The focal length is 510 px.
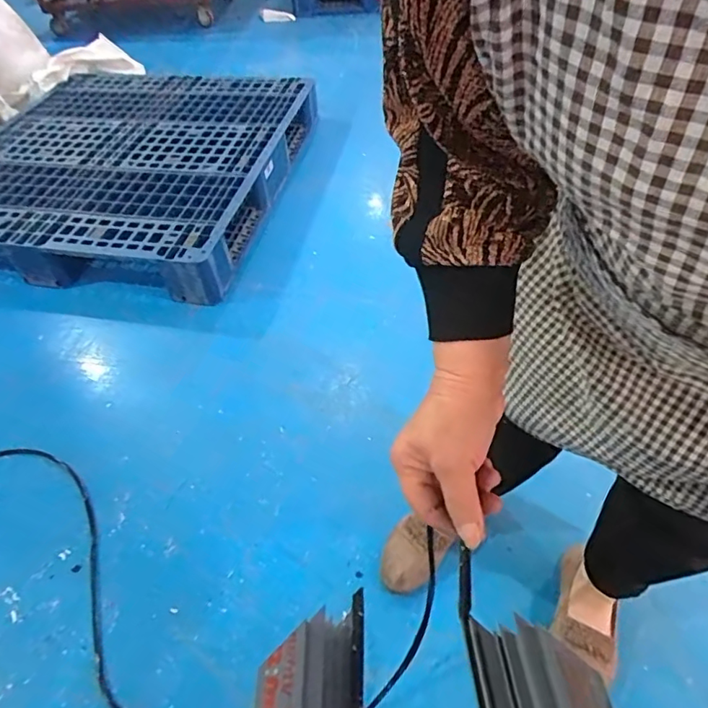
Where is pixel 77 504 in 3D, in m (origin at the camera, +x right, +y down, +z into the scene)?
(-0.537, 0.288, 0.998)

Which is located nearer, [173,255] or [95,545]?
[95,545]

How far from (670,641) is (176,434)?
926 mm

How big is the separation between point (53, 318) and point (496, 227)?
4.298ft

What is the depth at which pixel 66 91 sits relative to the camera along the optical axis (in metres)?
1.870

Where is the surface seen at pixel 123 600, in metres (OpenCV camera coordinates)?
(-0.397, 0.418, 0.903)

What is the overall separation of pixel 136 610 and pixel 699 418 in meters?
0.875

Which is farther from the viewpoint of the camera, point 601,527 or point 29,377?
point 29,377

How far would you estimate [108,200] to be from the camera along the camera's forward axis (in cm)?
138.6

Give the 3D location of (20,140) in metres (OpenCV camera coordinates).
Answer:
(-1.142, -0.730, 1.633)

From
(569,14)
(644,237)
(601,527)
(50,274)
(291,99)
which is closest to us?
(569,14)

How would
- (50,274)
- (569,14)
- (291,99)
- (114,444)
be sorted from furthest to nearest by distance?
(291,99), (50,274), (114,444), (569,14)

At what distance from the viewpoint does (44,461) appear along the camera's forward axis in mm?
1040

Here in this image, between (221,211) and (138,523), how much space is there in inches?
30.72

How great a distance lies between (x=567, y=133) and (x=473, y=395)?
18.4cm

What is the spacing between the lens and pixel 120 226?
4.293 ft

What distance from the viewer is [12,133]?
166.5 cm

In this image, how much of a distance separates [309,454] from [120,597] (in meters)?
0.407

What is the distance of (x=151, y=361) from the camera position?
3.954 ft

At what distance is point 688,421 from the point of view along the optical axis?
1.620 ft

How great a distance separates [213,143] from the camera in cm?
155.5

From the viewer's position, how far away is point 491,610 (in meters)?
0.886
